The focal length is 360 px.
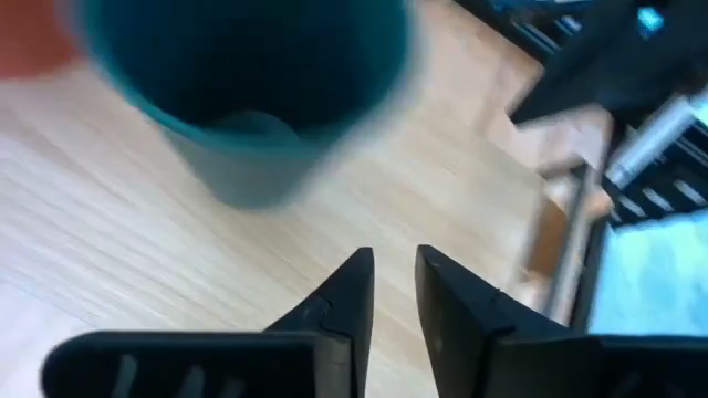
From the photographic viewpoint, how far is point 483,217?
21.7 cm

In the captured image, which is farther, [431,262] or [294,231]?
[294,231]

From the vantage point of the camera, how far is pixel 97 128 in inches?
6.55

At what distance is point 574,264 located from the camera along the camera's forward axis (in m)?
0.19

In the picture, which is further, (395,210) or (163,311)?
(395,210)

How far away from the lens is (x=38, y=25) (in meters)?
0.17

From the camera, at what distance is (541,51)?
47.6cm

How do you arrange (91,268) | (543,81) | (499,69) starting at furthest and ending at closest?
(499,69) → (543,81) → (91,268)

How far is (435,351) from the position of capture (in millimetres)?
79

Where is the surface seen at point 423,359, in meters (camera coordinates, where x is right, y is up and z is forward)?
(0.033, -0.079, 0.181)

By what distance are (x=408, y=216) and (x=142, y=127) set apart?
143 millimetres

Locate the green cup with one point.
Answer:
(238,88)

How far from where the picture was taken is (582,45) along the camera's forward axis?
6.34 inches

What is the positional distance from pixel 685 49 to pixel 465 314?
0.15 metres

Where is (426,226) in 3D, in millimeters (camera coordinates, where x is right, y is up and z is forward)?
(39, -13, 203)

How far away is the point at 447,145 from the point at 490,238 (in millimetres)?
63

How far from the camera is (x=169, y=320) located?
15.4cm

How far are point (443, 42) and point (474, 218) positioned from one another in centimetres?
31.4
